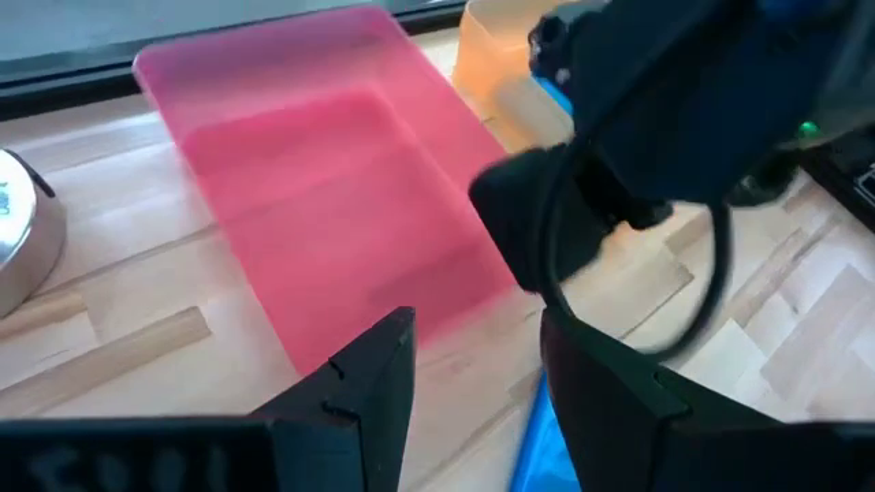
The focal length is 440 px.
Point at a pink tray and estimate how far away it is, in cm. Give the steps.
Location: (330, 135)
Edges: (223, 229), (460, 101)
Apparent size = sqrt((460 - 223)^2 + (229 - 101)^2) = 269 px
Physical size ≈ 22.0 cm
Distance = focal length * physical size / apparent size = 440 * 22.0 / 269 = 36.0 cm
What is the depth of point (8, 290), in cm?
24.0
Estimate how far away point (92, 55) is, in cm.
35.0
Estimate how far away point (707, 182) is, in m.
0.118
